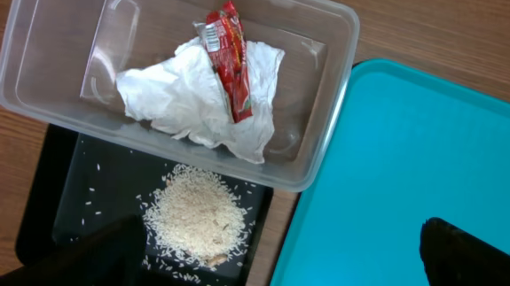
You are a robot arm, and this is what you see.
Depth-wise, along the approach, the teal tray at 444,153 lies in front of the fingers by 10 in.
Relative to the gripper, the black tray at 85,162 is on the left.
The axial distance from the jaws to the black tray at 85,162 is 9 in.
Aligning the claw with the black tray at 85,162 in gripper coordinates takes 10 in to the left and 5 in down.
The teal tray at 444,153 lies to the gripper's right.
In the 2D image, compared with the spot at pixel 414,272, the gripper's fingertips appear higher.
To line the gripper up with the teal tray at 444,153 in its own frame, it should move 8 in to the right and 5 in down.
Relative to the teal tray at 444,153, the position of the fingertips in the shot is lower.
